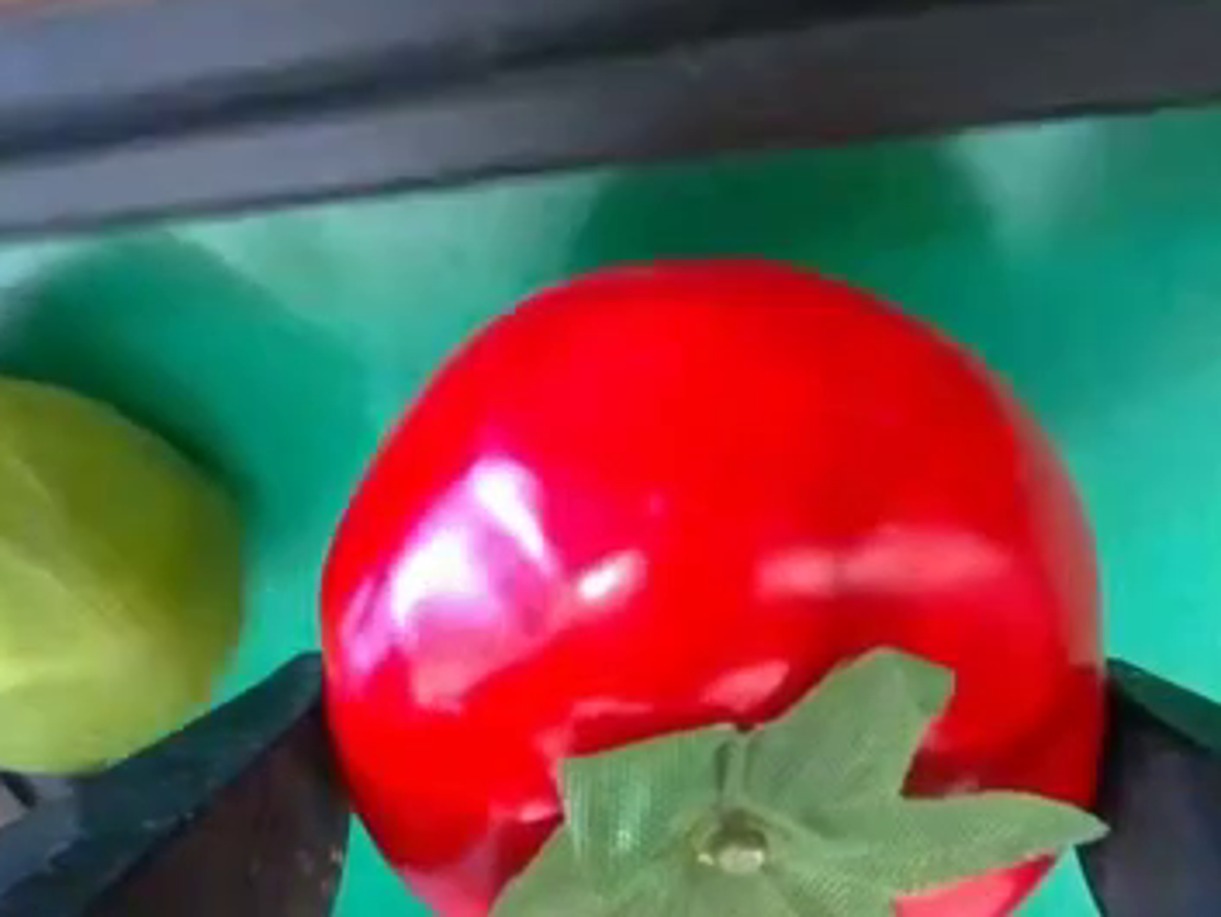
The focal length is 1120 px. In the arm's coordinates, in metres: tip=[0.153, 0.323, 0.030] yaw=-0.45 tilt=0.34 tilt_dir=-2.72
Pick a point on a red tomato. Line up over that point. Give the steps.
Red tomato: at (703, 614)
Where the gripper would land: (712, 701)
Gap right in the image ≈ 0.000 m
Gap up in the image ≈ 0.027 m
Image right, in the arm's axes = (cos(yaw), sin(yaw)) = (cos(-0.45), sin(-0.45)) = (0.900, -0.435)
Image up, in the arm's axes = (-sin(yaw), cos(yaw)) = (0.435, 0.900)
Move = gap right × image right + gap up × image up = 0.000 × (0.900, -0.435) + 0.027 × (0.435, 0.900) = (0.012, 0.024) m
New position = tip + move = (0.153, 0.323) + (0.012, 0.024) = (0.165, 0.347) m
Distance to move = √(0.012² + 0.024²) = 0.027 m
Lined up to begin with (within 0.02 m)? 0.027 ≥ 0.02, so no
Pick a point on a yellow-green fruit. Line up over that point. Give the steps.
Yellow-green fruit: at (15, 569)
Where the gripper would land: (712, 701)
Gap right in the image ≈ -0.076 m
Gap up in the image ≈ 0.005 m
Image right, in the arm's axes = (cos(yaw), sin(yaw)) = (cos(-0.45), sin(-0.45)) = (0.900, -0.435)
Image up, in the arm's axes = (-sin(yaw), cos(yaw)) = (0.435, 0.900)
Move = gap right × image right + gap up × image up = -0.076 × (0.900, -0.435) + 0.005 × (0.435, 0.900) = (-0.066, 0.038) m
New position = tip + move = (0.153, 0.323) + (-0.066, 0.038) = (0.087, 0.361) m
Distance to move = √((-0.066)² + 0.038²) = 0.076 m
Lined up to begin with (within 0.02 m)? 0.076 ≥ 0.02, so no
